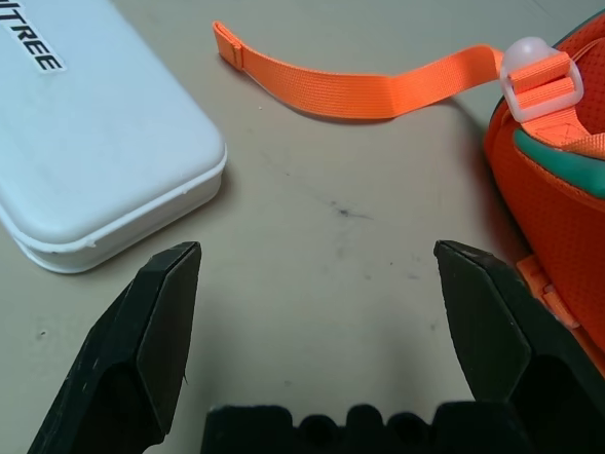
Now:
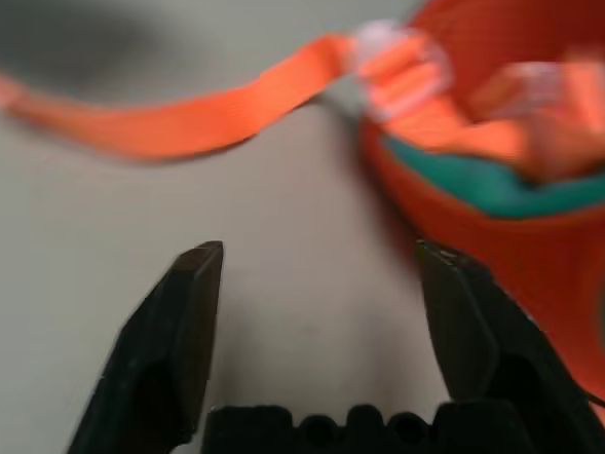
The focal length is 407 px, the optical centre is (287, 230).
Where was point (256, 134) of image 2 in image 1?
[394, 117]
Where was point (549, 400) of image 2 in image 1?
on the gripper
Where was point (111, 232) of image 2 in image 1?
[272, 159]
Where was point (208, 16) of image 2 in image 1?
[373, 14]
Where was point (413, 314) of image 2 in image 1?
hidden
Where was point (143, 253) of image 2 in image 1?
[292, 180]
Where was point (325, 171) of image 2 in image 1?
[445, 162]
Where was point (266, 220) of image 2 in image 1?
[389, 186]
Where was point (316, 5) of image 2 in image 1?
[468, 23]
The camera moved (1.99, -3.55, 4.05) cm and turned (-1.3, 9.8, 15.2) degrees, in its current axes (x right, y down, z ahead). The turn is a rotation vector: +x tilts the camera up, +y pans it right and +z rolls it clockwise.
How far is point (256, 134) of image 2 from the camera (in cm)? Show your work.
Same point in image 1: (394, 117)
Lens distortion: small
Without the rotation = (394, 117) rotated by (1.3, -9.8, -15.2) degrees = (290, 95)
Shift in y = 95 - 134 = -39 px
Pixels from centre = 95 - 230 = -135 px
Depth = (focal length · move down - pixels from centre · move ahead) / shift = (407 · (-3.55) - (-135) · 4.05) / (-39) = (-1444.85 - (-546.75)) / (-39) = -898.1 / (-39) = 23.0 cm
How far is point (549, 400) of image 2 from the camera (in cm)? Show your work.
Same point in image 1: it moves with the camera, so can't triangulate
Depth ≈ 6.6 cm
